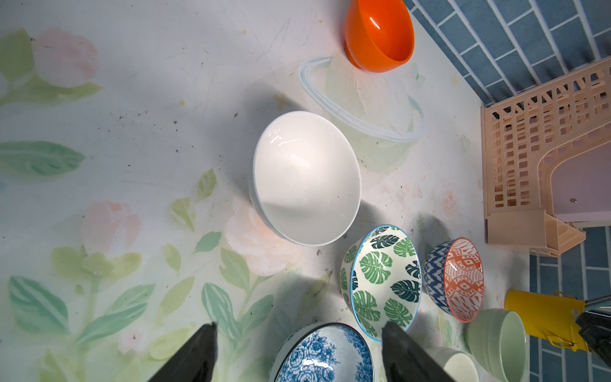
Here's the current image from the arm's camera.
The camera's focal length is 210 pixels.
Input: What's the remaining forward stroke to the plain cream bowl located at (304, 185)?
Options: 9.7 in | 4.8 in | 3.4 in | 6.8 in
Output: 6.8 in
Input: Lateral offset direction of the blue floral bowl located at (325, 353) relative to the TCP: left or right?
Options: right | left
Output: right
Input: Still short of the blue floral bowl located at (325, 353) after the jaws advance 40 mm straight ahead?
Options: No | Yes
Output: Yes
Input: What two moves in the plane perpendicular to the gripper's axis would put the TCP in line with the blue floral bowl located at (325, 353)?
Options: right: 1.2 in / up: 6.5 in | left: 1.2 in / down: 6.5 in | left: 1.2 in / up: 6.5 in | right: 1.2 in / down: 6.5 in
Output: right: 1.2 in / down: 6.5 in
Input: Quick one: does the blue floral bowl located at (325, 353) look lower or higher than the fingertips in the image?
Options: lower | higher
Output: lower
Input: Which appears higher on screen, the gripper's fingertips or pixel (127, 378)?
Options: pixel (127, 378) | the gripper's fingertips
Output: the gripper's fingertips
